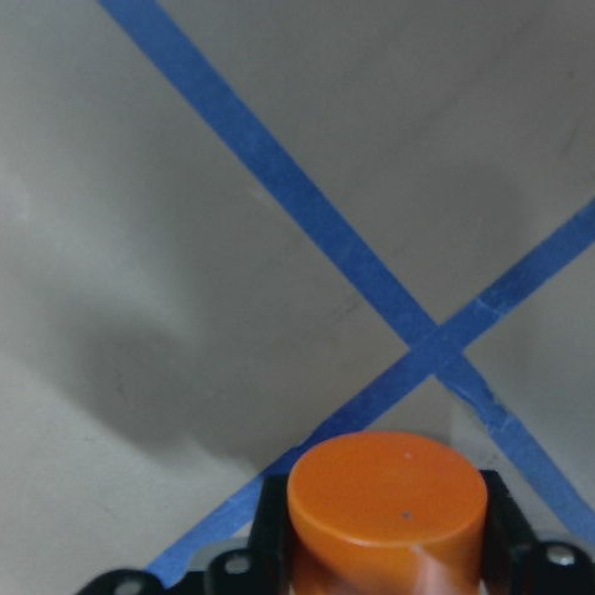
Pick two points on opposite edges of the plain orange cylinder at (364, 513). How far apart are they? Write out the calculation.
Real span ≈ 4.4 cm
Endpoints: (290, 513), (485, 513)
Apparent span = 485 − 290 = 195 px
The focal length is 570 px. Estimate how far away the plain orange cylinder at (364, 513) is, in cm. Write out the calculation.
Distance from the camera = focal length × real span / apparent span = 570 × 4.4 / 195 = 12.9 cm
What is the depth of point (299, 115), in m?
0.151
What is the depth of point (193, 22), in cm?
14.3
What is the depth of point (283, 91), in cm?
14.9
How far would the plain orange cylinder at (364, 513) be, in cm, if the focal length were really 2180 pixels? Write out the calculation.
Distance from the camera = focal length × real span / apparent span = 2180 × 4.4 / 195 = 49.2 cm
